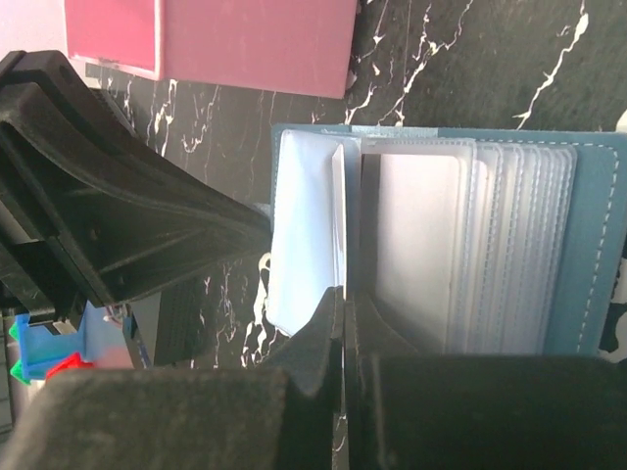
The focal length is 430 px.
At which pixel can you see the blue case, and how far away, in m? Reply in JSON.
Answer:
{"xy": [607, 245], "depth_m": 0.092}

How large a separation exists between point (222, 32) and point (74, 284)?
0.423ft

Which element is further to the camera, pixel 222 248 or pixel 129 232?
pixel 222 248

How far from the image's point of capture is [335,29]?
15.4cm

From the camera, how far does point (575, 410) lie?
1.15 inches

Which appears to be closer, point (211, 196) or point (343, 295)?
point (343, 295)

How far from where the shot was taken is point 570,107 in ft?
0.33

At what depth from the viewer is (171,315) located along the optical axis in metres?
0.35

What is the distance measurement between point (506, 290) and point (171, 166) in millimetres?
157

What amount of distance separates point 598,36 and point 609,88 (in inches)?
0.51

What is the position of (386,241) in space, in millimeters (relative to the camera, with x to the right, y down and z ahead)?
(24, 2, 135)

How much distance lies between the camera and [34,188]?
0.529 feet

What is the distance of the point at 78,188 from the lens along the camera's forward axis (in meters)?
0.17

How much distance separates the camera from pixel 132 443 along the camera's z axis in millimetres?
31

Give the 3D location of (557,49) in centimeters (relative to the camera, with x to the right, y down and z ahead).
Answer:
(6.2, -4.7, 10.2)

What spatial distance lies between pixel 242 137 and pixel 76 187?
0.10 metres

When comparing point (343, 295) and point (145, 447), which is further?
point (343, 295)

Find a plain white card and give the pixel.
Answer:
[338,215]

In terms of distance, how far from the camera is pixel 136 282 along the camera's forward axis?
210 mm
